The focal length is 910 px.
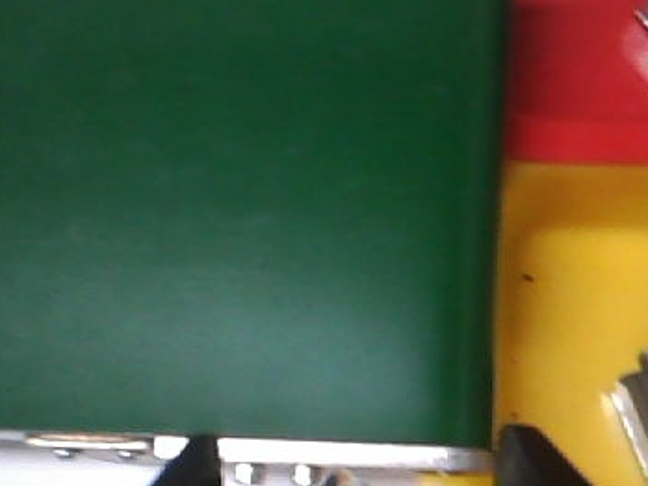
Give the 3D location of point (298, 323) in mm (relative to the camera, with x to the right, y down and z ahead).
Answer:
(-6, 19, 218)

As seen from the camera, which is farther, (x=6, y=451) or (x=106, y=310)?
(x=6, y=451)

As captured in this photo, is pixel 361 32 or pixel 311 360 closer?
pixel 311 360

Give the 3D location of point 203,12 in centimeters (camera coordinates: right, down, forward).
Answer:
(-3.2, -6.1, 24.5)

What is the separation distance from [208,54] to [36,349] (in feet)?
0.28

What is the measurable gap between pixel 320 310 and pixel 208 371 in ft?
0.10

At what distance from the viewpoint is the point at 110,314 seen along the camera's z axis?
22.6cm

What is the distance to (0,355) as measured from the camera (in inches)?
8.92

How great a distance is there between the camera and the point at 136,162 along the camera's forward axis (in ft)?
0.78

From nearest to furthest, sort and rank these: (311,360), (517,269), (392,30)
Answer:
1. (311,360)
2. (392,30)
3. (517,269)

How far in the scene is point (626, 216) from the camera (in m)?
0.28

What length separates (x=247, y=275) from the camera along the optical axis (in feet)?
0.73

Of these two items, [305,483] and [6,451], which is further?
[6,451]

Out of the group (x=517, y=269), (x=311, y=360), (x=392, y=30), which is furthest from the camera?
(x=517, y=269)

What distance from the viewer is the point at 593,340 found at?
0.896 ft

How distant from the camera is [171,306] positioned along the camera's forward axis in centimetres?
22.4

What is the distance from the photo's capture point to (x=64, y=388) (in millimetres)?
222

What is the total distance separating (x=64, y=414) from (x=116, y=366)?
0.054ft

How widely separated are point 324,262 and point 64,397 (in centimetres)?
7.0

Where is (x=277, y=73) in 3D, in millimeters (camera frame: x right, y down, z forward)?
(-12, -44, 238)

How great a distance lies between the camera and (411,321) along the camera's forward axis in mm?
215

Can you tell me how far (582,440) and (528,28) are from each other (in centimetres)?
13.5

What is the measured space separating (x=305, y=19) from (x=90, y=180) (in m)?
0.07
